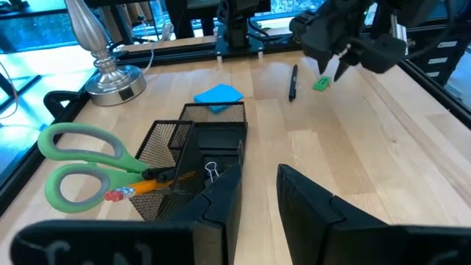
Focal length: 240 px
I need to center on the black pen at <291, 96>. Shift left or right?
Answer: Right, as far as I can tell.
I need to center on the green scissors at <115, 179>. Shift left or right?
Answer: Left, as far as I can tell.
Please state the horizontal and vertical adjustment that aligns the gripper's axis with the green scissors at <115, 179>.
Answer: It's 11.8 cm to the left and 5.2 cm down.
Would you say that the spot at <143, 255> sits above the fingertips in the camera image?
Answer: No.
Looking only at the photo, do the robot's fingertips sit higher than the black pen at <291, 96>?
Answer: No.
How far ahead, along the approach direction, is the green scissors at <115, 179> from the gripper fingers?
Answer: Looks like 8.6 cm.
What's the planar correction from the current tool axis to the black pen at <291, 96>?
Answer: The sideways and vertical offset from the gripper's axis to the black pen at <291, 96> is 9.5 cm to the right and 3.4 cm down.
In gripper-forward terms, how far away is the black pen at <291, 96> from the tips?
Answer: 37.2 cm or so.
